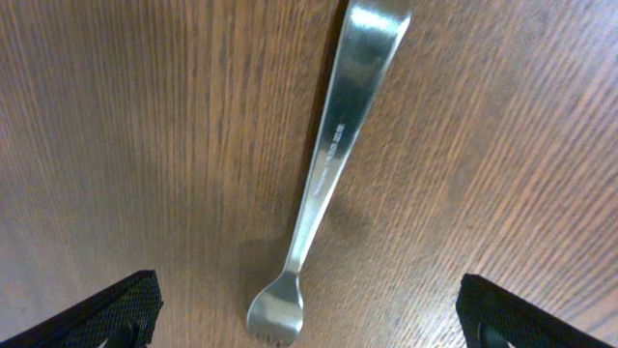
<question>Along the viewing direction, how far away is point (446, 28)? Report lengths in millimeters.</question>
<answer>97</answer>
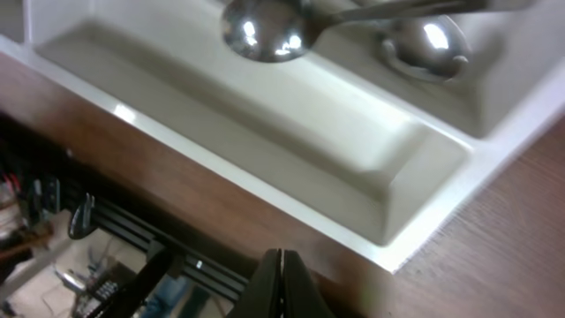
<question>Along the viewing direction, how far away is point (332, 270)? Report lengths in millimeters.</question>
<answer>307</answer>
